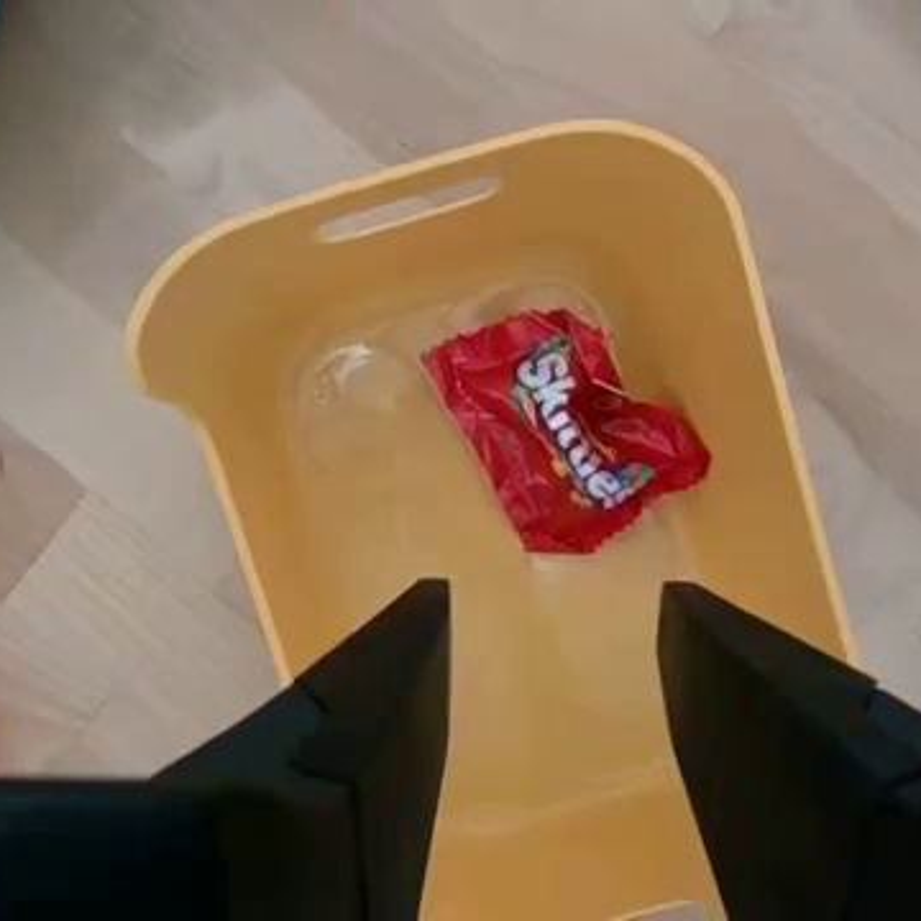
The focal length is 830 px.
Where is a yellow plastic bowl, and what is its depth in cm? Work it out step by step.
Location: (599, 216)
Edges: (262, 620), (800, 466)
Size in pixels = sqrt((800 - 262)**2 + (620 - 466)**2) = 560 px
Actual size ~ 14.0 cm
Depth = focal length * actual size / size in pixels = 830 * 14.0 / 560 = 20.8 cm
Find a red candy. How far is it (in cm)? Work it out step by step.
Location: (589, 451)
Edges: (511, 318), (631, 524)
Size in pixels = sqrt((631 - 511)**2 + (524 - 318)**2) = 238 px
Actual size ~ 7.2 cm
Depth = focal length * actual size / size in pixels = 830 * 7.2 / 238 = 25.1 cm
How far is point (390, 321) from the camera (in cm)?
25.9
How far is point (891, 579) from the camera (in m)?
0.272
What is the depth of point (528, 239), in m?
0.239
